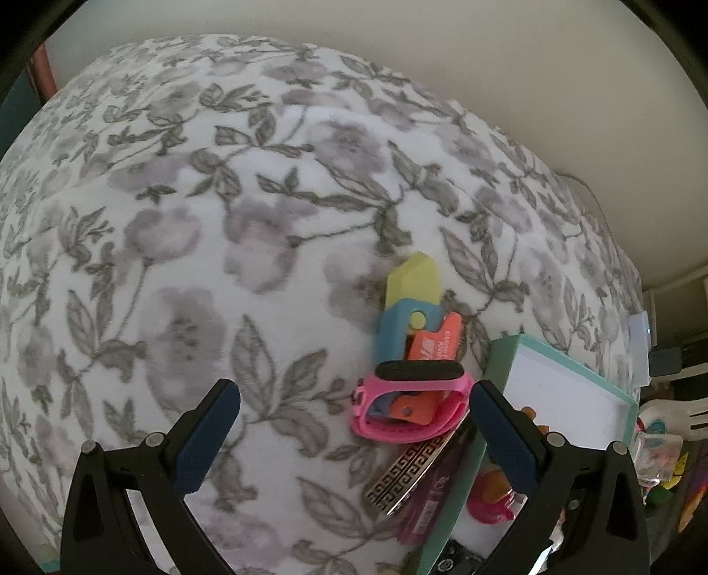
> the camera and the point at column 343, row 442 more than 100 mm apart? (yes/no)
yes
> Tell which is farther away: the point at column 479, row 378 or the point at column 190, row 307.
point at column 479, row 378
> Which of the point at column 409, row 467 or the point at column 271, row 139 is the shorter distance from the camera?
point at column 409, row 467
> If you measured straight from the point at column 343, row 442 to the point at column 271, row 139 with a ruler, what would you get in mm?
231
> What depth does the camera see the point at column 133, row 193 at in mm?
151
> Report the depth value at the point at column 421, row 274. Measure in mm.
171
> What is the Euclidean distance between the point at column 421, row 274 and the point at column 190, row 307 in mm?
147
